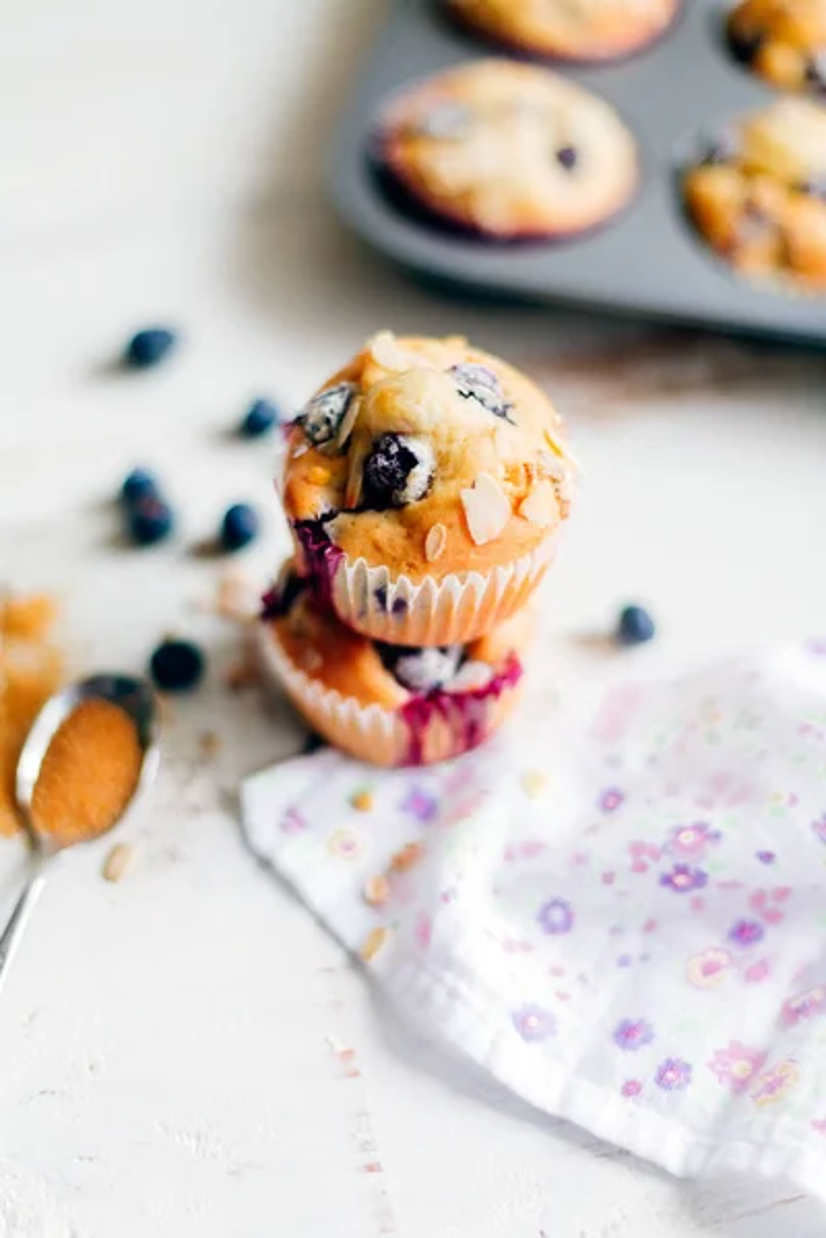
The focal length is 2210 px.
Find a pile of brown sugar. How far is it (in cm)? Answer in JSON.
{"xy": [87, 772], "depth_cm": 51.7}
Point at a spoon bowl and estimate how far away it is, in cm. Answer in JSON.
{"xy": [58, 714], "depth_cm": 52.3}
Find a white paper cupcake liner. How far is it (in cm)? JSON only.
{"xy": [374, 719], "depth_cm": 50.7}
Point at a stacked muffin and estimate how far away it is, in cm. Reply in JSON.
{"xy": [414, 547], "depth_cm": 46.8}
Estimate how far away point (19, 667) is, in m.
0.539
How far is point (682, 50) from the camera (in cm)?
65.7
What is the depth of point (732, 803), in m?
0.508
